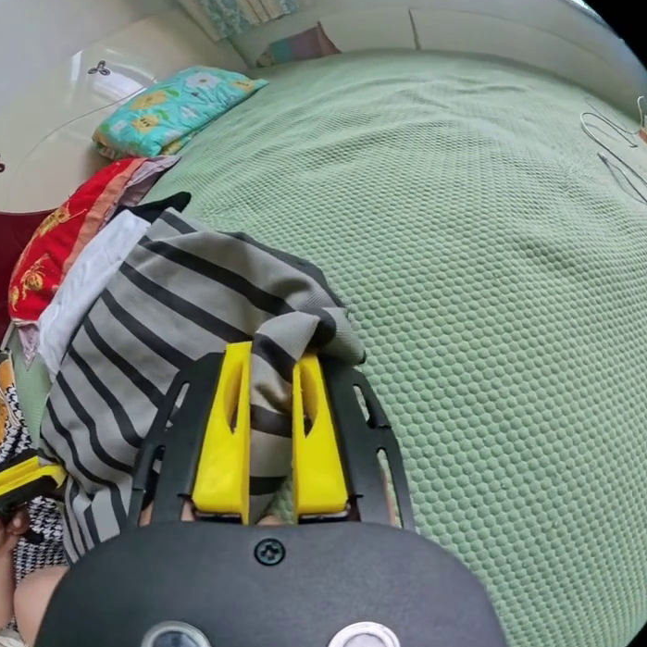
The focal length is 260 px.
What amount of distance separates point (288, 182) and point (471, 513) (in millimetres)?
303

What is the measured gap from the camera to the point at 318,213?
21.0 centimetres

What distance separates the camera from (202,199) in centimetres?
30.7

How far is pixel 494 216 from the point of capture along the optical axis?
164mm

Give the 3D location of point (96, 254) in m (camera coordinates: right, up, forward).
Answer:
(-0.360, 0.127, 0.306)

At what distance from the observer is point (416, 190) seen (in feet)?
0.65

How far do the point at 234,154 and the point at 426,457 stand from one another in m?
0.47

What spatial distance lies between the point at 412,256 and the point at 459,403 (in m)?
0.10

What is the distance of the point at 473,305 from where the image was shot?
0.14 metres

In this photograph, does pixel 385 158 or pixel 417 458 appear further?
pixel 385 158

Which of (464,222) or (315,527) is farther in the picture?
(464,222)

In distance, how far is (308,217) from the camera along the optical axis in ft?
0.69

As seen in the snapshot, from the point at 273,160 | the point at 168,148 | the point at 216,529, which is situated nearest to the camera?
the point at 216,529

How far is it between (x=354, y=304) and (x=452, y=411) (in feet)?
0.28

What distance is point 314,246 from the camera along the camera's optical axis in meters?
0.19

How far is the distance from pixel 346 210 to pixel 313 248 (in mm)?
45

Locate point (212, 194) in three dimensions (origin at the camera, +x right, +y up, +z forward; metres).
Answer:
(-0.140, 0.175, 0.299)

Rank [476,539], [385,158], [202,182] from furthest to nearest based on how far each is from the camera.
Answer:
1. [202,182]
2. [385,158]
3. [476,539]

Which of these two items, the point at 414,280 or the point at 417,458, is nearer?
the point at 417,458

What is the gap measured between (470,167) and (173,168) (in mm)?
573

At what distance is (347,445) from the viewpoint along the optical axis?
0.232ft

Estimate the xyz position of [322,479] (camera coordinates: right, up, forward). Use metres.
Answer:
(0.001, -0.041, 0.061)

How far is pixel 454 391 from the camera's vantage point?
12.5cm
